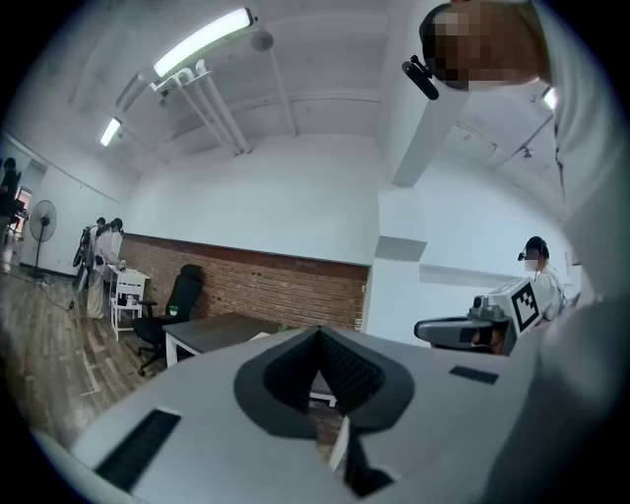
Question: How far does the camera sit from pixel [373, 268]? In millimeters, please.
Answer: around 1167 mm

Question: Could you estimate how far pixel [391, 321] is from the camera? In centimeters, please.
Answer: around 103.9 cm

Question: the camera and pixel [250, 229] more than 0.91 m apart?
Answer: yes

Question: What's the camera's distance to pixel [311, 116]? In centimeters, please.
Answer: around 145.6 cm

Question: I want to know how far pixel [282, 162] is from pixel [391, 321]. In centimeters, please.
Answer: around 201.1 cm

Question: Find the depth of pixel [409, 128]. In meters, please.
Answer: around 0.713 m

